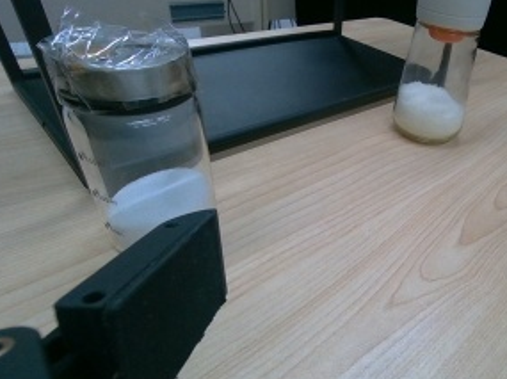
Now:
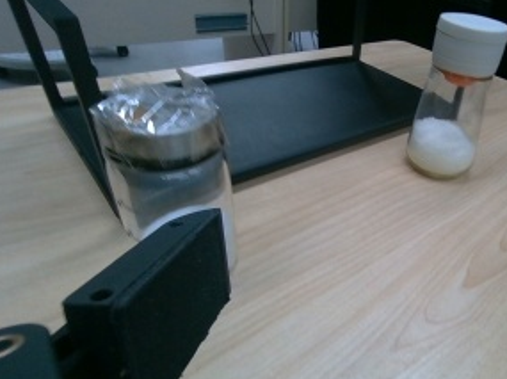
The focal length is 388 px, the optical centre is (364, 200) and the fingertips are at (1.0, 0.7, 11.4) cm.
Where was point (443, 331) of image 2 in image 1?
[440, 288]
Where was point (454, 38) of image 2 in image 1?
out of view
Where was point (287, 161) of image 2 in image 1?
[269, 128]
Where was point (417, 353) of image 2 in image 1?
[413, 310]
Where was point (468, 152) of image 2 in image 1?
[457, 114]
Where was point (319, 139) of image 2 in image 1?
[302, 107]
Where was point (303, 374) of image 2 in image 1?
[292, 335]
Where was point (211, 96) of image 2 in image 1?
[181, 37]
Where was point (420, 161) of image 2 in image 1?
[408, 125]
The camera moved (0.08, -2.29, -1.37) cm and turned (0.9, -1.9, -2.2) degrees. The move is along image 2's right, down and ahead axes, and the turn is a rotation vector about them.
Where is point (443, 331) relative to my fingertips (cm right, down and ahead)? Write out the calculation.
Match in image 1: (440, 288)
Lens distortion: small
With the camera's turn undone = (440, 288) rotated by (-0.9, 1.9, 2.2) degrees = (450, 298)
Shift in y = 298 - 331 = -33 px
Pixels from centre = 298 - 200 = 98 px
Depth = (focal length · move down - pixels from centre · move ahead) / shift = (388 · (-2.29) - 98 · (-1.37)) / (-33) = (-888.52 - (-134.26)) / (-33) = -754.26 / (-33) = 22.9 cm
Right of the camera = (x - centre x) · depth / focal length = (443 - 364) · 22.9 / 388 = 4.7 cm
Down from the camera = (y - centre y) · depth / focal length = (331 - 200) · 22.9 / 388 = 7.7 cm
From the fingertips = (right, down, depth) - fingertips = (4.7, 7.7, 22.9) - (1.0, 0.7, 11.4) = (3.7, 7.0, 11.5) cm
Between the fingers? no
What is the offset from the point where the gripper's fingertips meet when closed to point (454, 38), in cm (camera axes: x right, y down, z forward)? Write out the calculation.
Match in image 1: out of view, so can't triangulate
Depth by eye ≈ 28.4 cm
Right of the camera = (x - centre x) · depth / focal length = (454 - 364) · 28.4 / 388 = 6.6 cm
Down from the camera = (y - centre y) · depth / focal length = (38 - 200) · 28.4 / 388 = -11.9 cm
From the fingertips = (right, down, depth) - fingertips = (6.6, -11.9, 28.4) - (1.0, 0.7, 11.4) = (5.6, -12.6, 17.0) cm
Between the fingers? no
